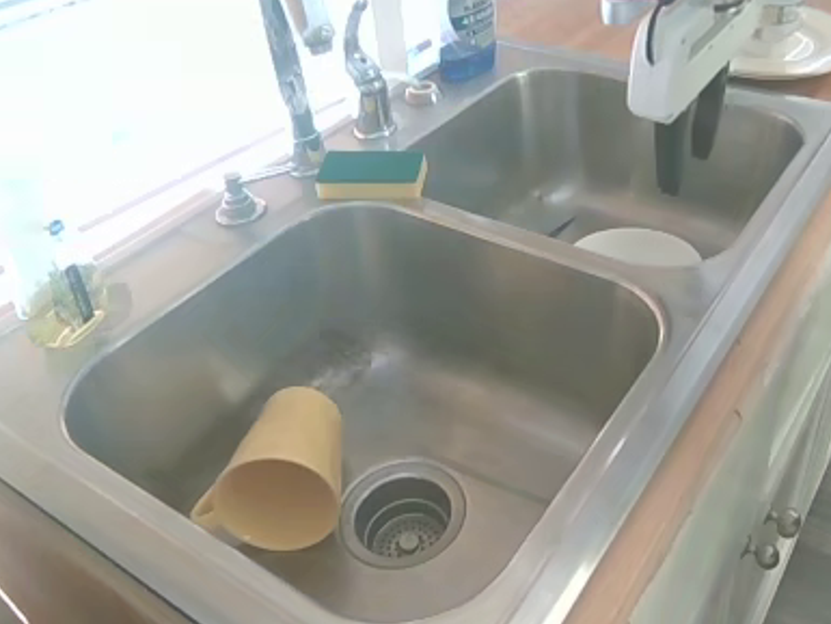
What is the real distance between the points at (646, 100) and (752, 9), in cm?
17.5
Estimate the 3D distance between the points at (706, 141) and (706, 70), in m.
0.119
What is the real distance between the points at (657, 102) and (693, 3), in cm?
8.0
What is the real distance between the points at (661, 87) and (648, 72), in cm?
1.4
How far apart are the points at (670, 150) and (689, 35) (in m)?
0.117
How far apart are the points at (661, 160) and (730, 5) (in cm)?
14.0
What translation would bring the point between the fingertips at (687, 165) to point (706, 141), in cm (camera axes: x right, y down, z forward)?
2.1, -2.3, 1.7
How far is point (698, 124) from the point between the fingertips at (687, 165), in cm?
4.2
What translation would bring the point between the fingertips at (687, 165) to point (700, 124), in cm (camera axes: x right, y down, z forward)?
1.4, -3.8, 1.2
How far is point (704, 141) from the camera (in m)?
0.783
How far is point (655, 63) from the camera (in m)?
0.614
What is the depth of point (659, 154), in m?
0.715
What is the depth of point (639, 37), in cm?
61.4
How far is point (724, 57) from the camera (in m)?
0.704
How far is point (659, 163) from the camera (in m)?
0.722
